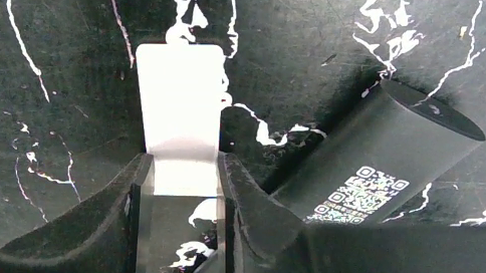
Query: How wide does the hand have to open to take the small smooth white rectangle located at (180,69) (millimetres)?
Result: 24 millimetres or so.
Query: Distance between the small smooth white rectangle located at (180,69) and the QR code located at (370,188) please
Report lengths in millimetres.
Result: ~70 millimetres
